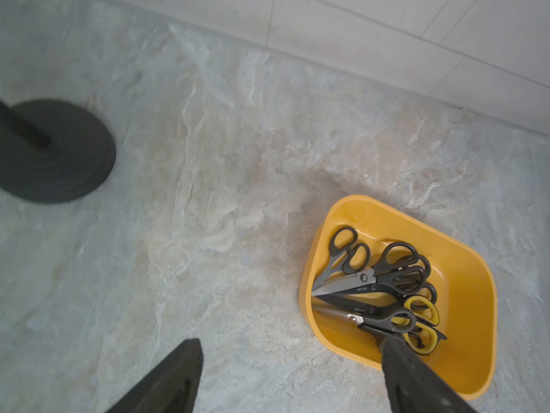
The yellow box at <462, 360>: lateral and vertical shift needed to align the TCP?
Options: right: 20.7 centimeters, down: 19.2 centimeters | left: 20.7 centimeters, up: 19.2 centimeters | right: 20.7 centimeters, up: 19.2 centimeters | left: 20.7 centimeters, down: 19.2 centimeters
right: 20.7 centimeters, down: 19.2 centimeters
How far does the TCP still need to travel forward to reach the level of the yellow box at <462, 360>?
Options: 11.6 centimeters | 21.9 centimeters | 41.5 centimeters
11.6 centimeters
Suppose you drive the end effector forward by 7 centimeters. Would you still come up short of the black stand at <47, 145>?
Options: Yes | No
Yes
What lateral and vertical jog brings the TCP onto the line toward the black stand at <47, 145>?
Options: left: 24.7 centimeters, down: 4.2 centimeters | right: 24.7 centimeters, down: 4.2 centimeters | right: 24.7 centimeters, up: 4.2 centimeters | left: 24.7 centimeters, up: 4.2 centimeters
left: 24.7 centimeters, up: 4.2 centimeters
